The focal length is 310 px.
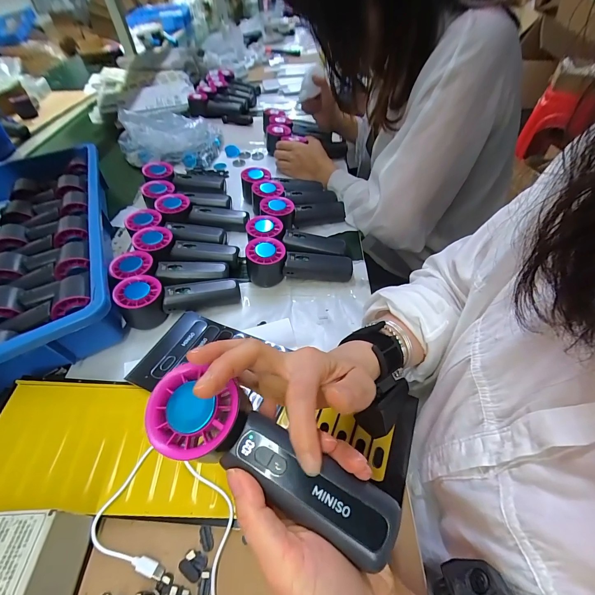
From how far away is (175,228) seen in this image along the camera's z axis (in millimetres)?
508

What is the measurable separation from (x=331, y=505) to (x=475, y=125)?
507 millimetres

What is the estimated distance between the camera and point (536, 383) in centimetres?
20.4

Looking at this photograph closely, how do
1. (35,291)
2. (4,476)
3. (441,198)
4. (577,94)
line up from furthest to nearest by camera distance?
(577,94)
(441,198)
(35,291)
(4,476)

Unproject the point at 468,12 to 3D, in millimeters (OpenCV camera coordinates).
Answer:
(223, -371, 402)

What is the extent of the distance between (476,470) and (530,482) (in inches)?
1.68

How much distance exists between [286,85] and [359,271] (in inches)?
36.24

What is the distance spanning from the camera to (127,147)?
73.9cm

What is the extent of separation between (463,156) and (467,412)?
0.389 meters

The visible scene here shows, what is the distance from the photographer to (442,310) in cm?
31.3

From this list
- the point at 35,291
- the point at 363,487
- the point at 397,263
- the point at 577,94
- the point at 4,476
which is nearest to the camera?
the point at 363,487

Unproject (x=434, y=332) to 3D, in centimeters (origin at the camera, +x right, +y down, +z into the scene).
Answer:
(13.4, 3.4, 30.2)

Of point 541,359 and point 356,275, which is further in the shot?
point 356,275

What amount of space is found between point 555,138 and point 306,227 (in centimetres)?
196.2

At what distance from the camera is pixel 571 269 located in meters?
0.172

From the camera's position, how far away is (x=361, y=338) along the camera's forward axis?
0.289 metres

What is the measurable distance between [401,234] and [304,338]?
252mm

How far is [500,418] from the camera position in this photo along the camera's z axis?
22.0 cm

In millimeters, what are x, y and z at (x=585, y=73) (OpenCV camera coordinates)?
(1549, -1206, 1654)

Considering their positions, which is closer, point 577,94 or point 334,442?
point 334,442

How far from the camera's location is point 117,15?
3.898 ft

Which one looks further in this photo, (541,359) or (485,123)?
(485,123)

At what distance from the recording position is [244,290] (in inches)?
18.29
